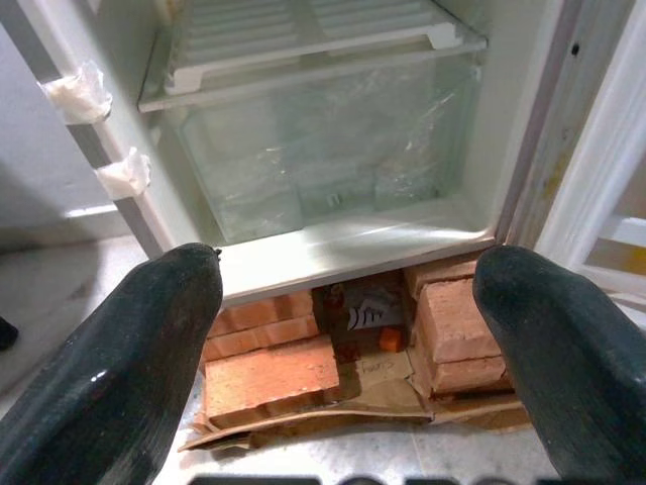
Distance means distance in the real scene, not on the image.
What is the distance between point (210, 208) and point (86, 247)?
0.588 metres

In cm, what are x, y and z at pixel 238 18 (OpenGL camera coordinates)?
(-10.3, 27.8, -49.5)

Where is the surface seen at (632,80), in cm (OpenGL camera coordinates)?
(21.5, 11.6, -28.1)

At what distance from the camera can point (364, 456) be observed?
2.044 ft

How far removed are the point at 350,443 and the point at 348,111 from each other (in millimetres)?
490

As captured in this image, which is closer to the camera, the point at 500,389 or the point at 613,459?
the point at 613,459

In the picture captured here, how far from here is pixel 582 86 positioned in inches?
13.62

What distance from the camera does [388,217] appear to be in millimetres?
596

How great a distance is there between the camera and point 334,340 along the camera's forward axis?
0.742 metres

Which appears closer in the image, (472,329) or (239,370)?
(472,329)

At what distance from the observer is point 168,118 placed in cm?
43.7

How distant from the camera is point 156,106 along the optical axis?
1.384 ft

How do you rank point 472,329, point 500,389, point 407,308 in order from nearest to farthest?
1. point 472,329
2. point 500,389
3. point 407,308

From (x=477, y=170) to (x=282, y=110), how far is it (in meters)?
0.270

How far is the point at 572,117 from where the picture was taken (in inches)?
14.48

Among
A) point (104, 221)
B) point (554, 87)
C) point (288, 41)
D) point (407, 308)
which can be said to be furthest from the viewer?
point (104, 221)

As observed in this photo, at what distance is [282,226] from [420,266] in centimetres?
20.8

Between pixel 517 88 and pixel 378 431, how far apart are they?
0.519 m

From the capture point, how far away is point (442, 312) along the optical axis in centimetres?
54.7

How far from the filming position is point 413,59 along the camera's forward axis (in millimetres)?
441

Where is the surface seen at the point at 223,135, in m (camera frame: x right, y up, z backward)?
(-0.114, 0.126, -0.469)

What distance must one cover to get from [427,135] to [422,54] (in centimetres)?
11.6
